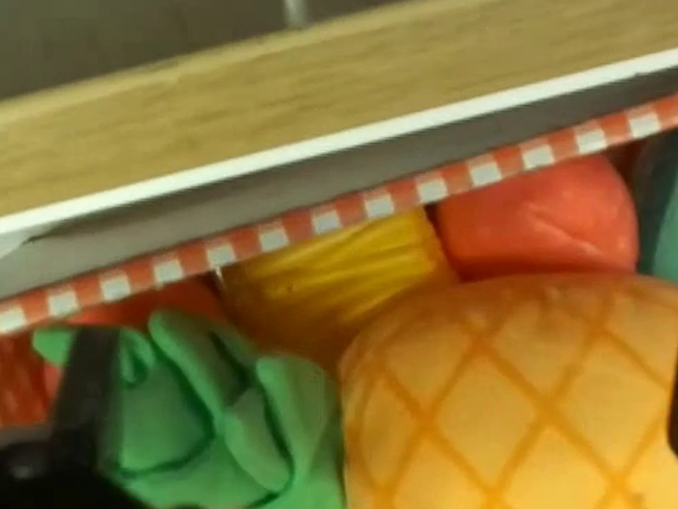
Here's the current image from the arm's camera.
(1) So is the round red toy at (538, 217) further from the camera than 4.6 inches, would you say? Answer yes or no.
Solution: yes
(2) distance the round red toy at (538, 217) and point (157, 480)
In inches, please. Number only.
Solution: 4.5
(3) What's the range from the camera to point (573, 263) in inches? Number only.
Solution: 10.5
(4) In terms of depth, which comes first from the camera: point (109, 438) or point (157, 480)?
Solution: point (109, 438)
